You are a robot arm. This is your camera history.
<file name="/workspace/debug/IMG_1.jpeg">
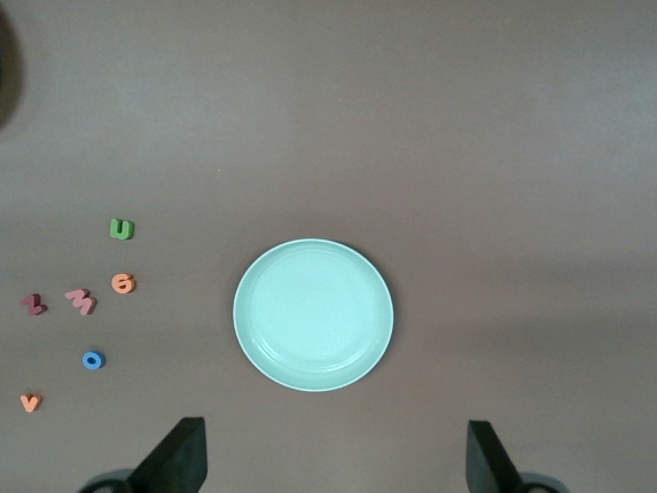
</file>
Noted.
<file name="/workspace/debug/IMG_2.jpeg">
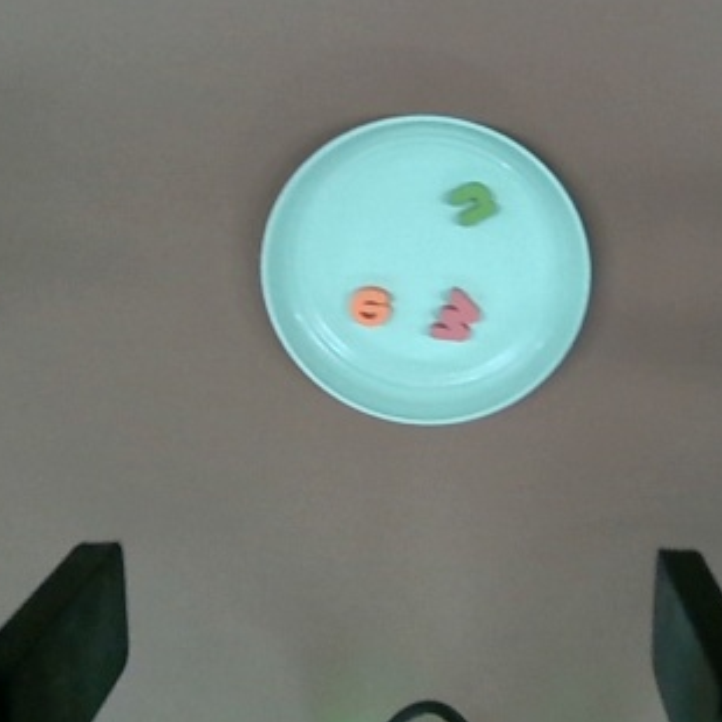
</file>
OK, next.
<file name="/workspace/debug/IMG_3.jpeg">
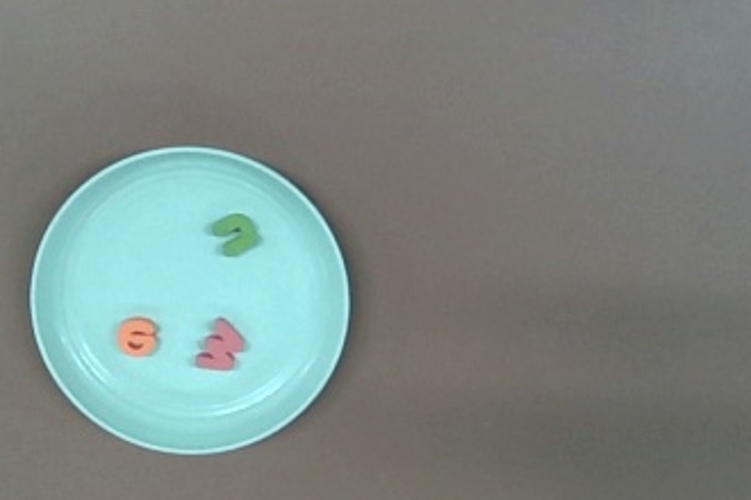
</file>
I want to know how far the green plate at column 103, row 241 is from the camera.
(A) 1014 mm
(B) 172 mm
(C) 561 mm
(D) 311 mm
(C)

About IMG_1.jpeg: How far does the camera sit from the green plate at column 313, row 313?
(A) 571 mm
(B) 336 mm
(A)

